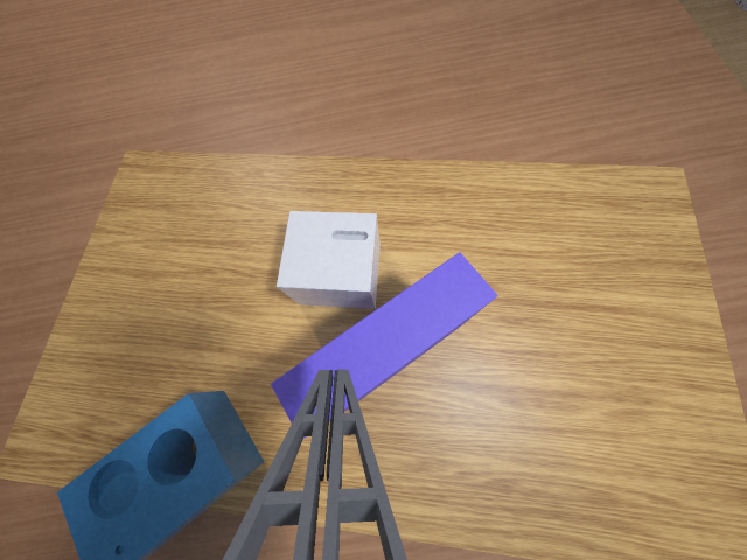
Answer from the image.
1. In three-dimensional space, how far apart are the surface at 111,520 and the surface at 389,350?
25 cm
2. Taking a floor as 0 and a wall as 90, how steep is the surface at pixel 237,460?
90 degrees
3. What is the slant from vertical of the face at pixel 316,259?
90 degrees
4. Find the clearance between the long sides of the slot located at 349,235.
1 cm
